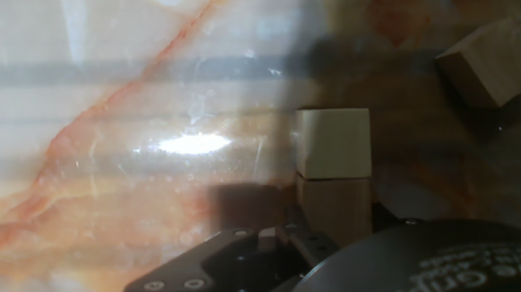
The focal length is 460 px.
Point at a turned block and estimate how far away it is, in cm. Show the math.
Pixel: (334, 199)
Opposite edges: (303, 210), (370, 210)
Apparent size = 370 − 303 = 67 px
Real size ≈ 2.7 cm
Distance from the camera = focal length × real size / apparent size = 460 × 2.7 / 67 = 18.5 cm
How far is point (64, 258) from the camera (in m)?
0.229
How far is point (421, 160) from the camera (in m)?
0.233
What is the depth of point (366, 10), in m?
0.232
